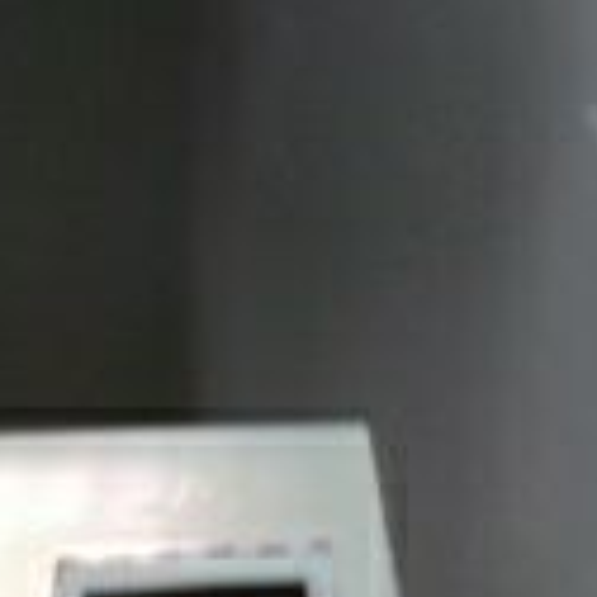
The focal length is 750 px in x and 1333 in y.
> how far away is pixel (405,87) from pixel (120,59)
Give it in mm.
39 mm
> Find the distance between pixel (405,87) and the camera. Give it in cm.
10.5 cm
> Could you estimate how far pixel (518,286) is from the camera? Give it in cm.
11.4 cm
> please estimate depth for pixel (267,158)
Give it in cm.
10.6 cm
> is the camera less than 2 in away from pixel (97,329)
No
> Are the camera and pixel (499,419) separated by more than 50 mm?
Yes
